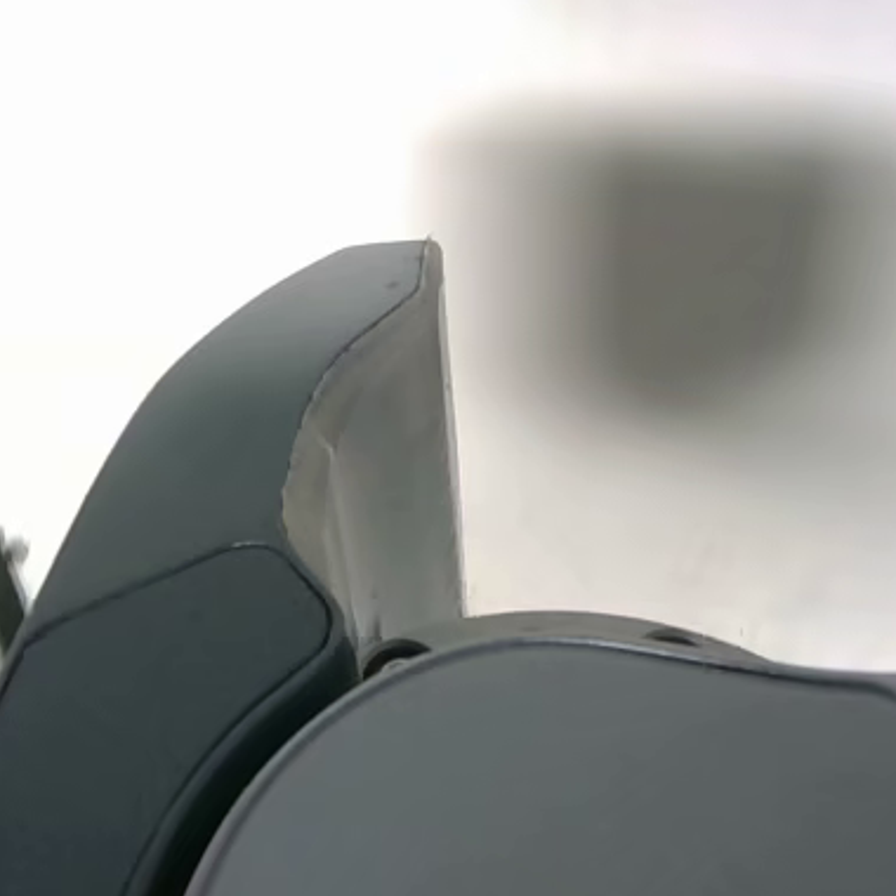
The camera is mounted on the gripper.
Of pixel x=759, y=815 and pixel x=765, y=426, pixel x=765, y=426 is lower.
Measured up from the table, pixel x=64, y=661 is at 0.196 metres.
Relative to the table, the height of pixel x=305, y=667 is 0.196 metres.
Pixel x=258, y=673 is 0.197 metres above the table.
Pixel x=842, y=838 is 0.208 metres above the table.
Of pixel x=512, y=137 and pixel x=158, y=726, pixel x=158, y=726 is higher.
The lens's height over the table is 0.239 metres.
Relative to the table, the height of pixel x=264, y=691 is 0.198 metres.
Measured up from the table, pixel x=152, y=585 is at 0.190 metres.
